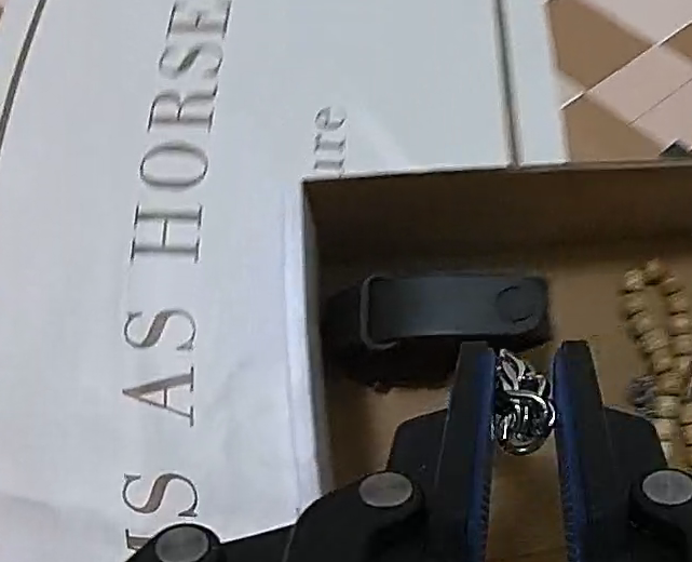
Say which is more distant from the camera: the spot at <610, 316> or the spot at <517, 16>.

the spot at <517, 16>

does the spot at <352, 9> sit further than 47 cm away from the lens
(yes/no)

no

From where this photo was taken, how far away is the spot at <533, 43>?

about 27.5 cm

